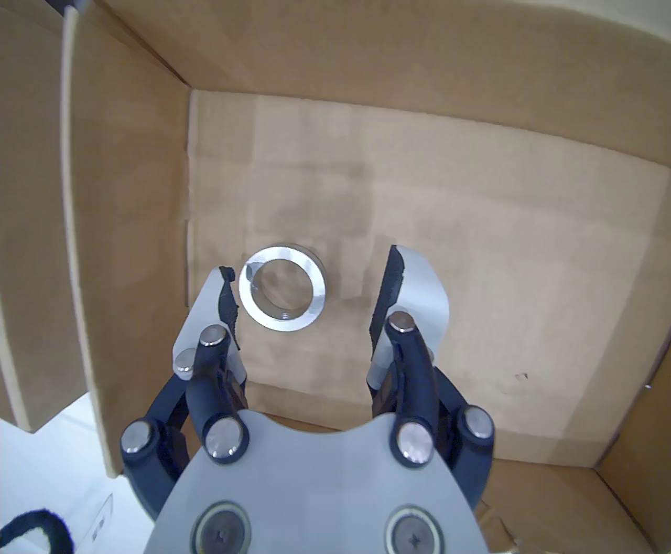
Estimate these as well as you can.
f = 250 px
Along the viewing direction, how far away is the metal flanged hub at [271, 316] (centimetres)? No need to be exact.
15
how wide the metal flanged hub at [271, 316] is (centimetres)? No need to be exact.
5
